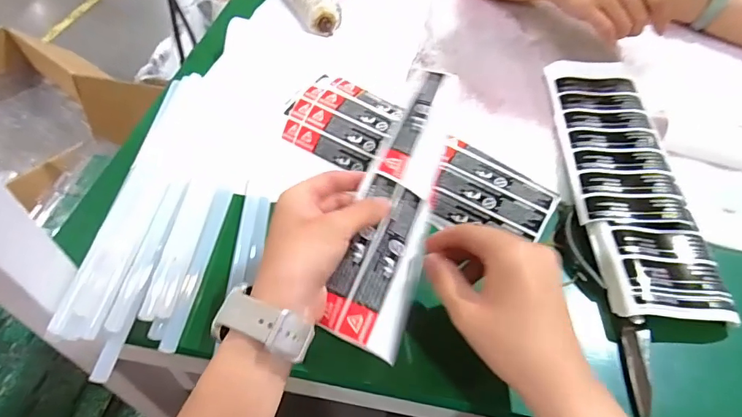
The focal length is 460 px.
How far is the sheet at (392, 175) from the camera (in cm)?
35.7
